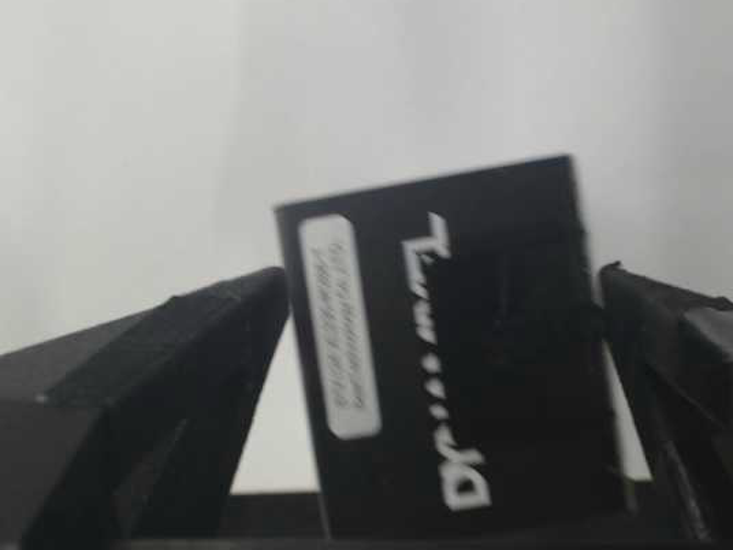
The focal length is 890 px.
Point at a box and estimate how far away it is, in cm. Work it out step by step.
Position in the image: (451, 352)
Edges: (423, 179), (479, 532)
Span in the image = √((479 - 423)² + (532 - 179)²) = 357 px
Physical span ≈ 5.9 cm
Distance = focal length · physical span / span in the image = 890 · 5.9 / 357 = 14.7 cm
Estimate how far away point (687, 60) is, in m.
0.201
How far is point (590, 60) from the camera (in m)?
0.203
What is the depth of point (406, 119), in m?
0.205
